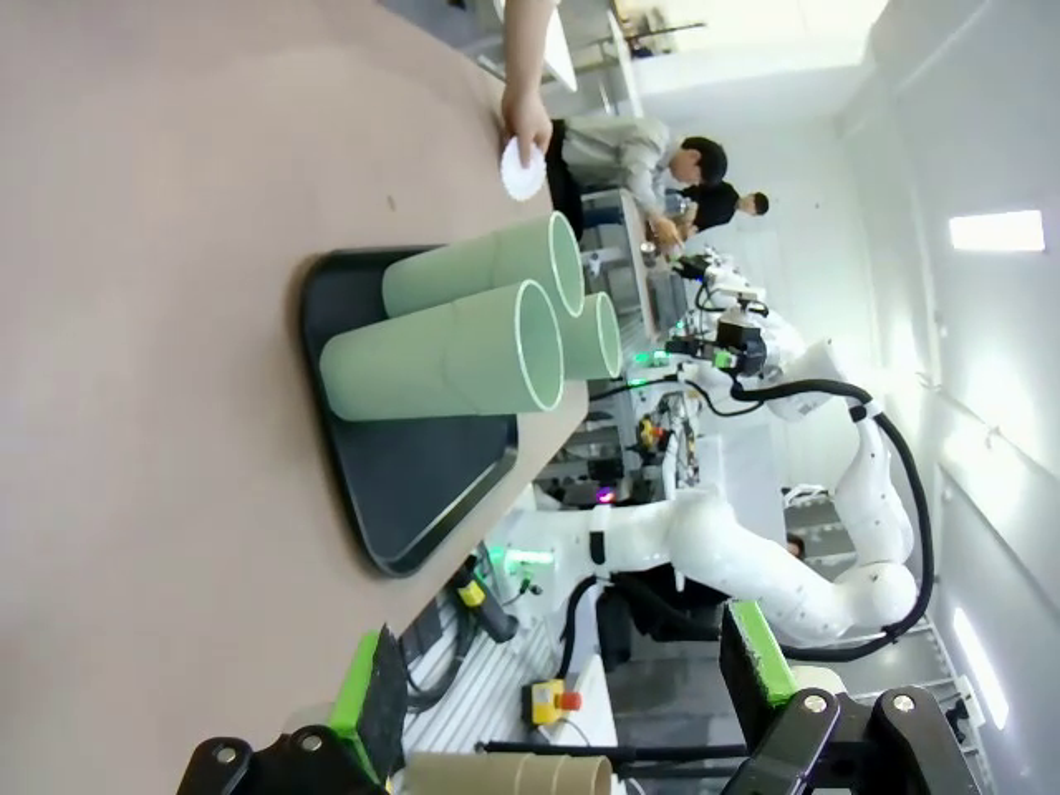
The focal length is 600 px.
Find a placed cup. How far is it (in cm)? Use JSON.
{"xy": [590, 335], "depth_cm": 54.7}
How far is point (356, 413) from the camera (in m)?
0.417
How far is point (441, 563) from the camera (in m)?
0.540
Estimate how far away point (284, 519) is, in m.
0.365
